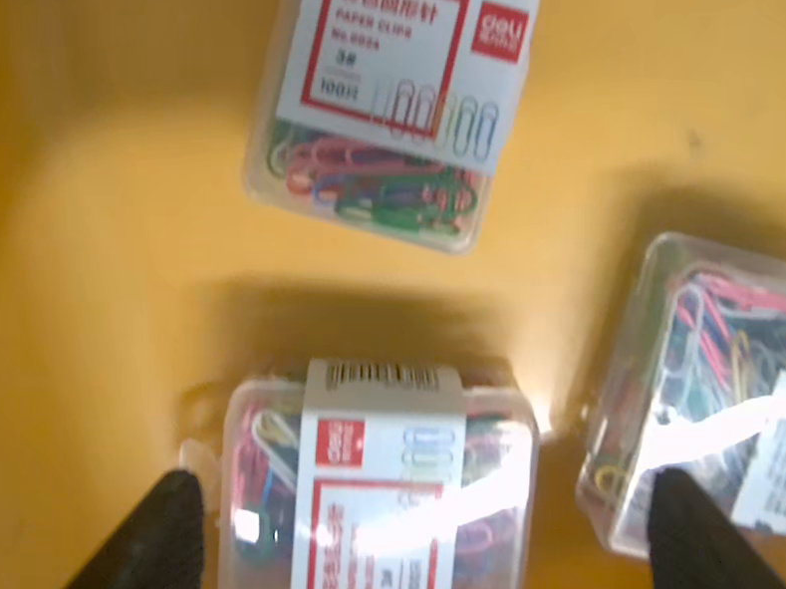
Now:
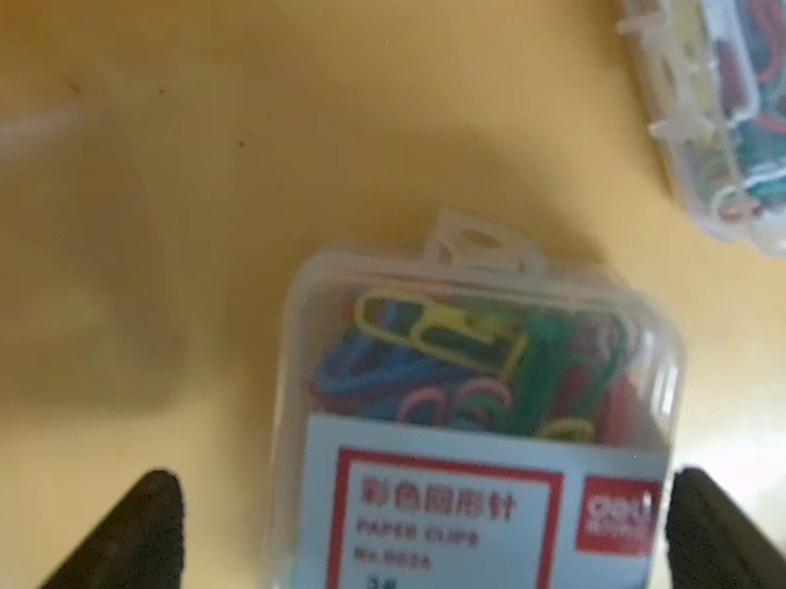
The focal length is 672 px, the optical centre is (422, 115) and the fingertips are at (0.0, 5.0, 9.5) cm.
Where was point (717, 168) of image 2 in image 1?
out of view
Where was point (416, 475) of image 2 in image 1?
out of view
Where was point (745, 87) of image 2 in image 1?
out of view
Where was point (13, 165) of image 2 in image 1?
out of view
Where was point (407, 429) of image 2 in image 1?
out of view
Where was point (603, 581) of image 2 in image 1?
[485, 76]
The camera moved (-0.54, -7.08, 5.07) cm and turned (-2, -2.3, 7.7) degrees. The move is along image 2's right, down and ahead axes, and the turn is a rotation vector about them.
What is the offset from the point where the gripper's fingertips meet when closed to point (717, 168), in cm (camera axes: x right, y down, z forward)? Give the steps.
Same point in image 1: out of view, so can't triangulate
Depth: about 9.0 cm
Right of the camera = (x - centre x) * depth / focal length = (717 - 422) * 9.0 / 672 = 4.0 cm
Down from the camera = (y - centre y) * depth / focal length = (168 - 115) * 9.0 / 672 = 0.7 cm
Offset = (right, down, depth) - fingertips = (4.0, 0.7, 9.0) - (0.0, 5.0, 9.5) = (4.0, -4.3, -0.5) cm
Would the fingertips close on that exact spot? no
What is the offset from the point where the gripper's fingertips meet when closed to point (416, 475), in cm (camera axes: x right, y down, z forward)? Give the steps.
Same point in image 1: out of view, so can't triangulate
Depth: about 8.5 cm
Right of the camera: about -0.1 cm
Down from the camera: about 4.3 cm
Offset = (right, down, depth) - fingertips = (-0.1, 4.3, 8.5) - (0.0, 5.0, 9.5) = (-0.1, -0.7, -1.0) cm
Would the fingertips close on that exact spot? maybe
